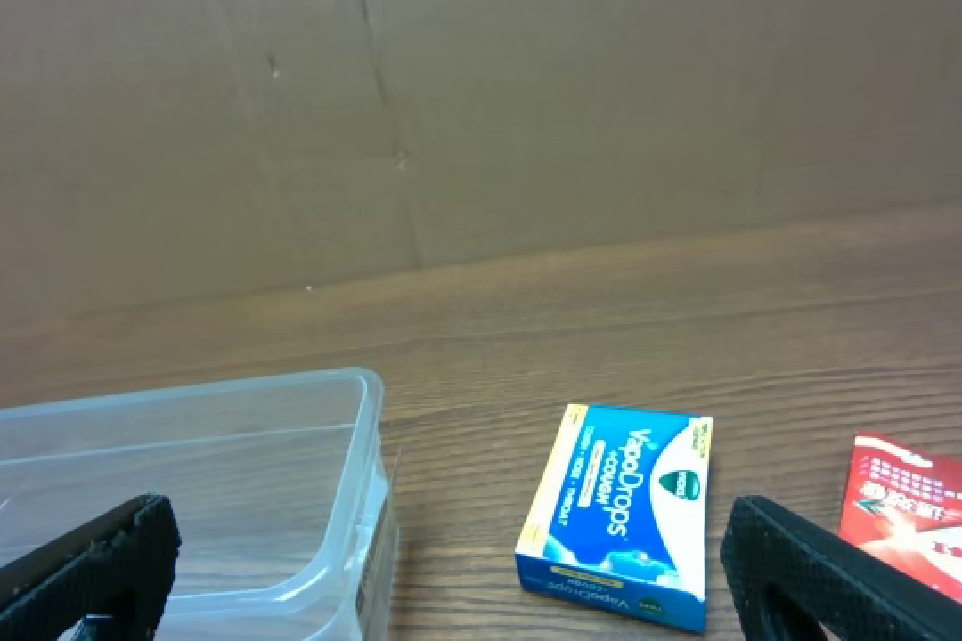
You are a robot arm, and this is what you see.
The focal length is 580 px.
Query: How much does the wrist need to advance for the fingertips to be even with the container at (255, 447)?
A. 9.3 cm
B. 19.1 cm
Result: B.
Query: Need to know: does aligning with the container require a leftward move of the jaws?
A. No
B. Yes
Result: B.
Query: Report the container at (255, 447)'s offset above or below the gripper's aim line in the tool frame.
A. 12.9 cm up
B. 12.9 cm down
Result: B.
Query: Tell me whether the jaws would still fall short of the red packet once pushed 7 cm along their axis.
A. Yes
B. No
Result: A.
